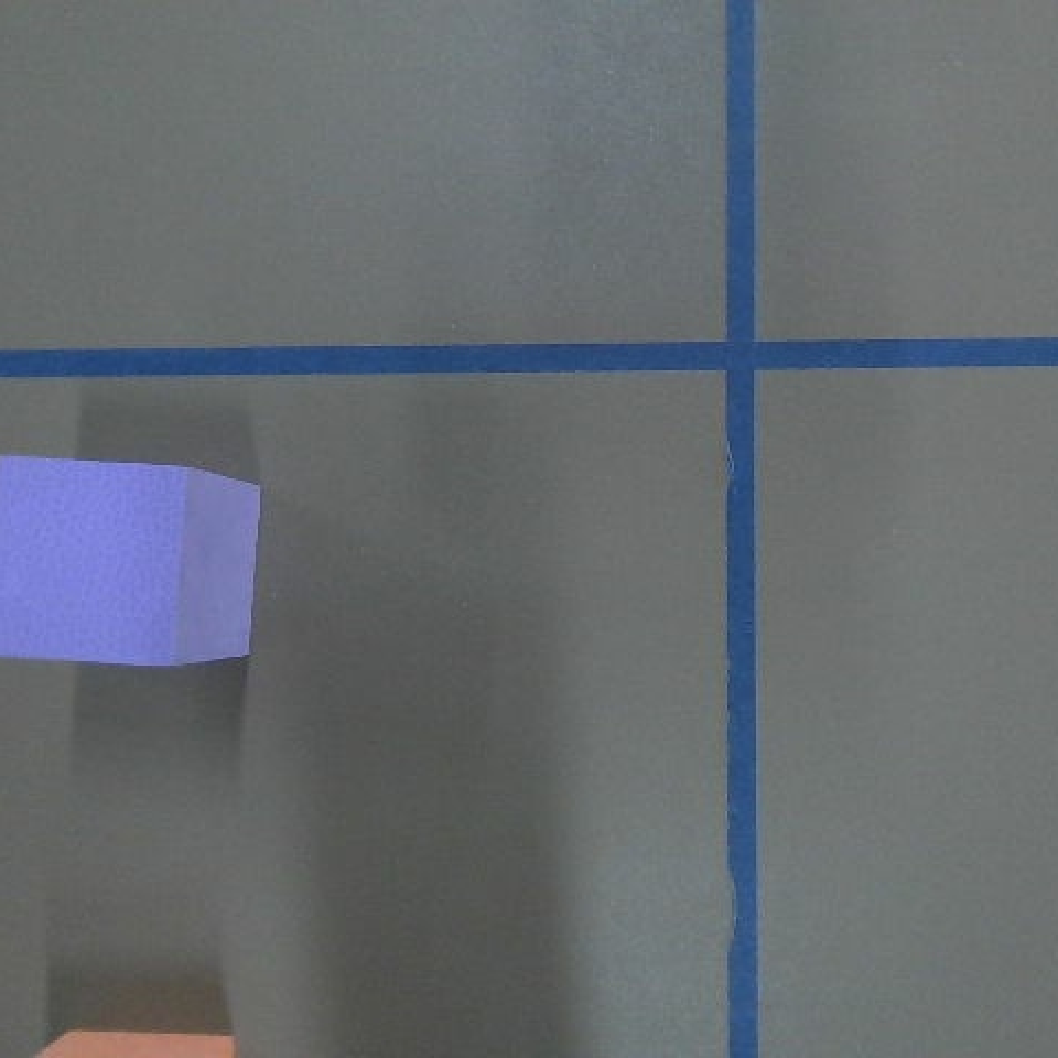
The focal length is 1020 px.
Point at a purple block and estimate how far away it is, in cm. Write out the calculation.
Pixel: (120, 563)
Endpoints: (113, 661), (127, 463)
Span in pixels = √((127 - 113)² + (661 - 463)²) = 198 px
Physical span ≈ 5.9 cm
Depth = focal length × physical span / span in pixels = 1020 × 5.9 / 198 = 30.4 cm
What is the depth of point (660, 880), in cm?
35.3
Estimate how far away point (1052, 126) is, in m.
0.359
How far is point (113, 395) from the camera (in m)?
0.369
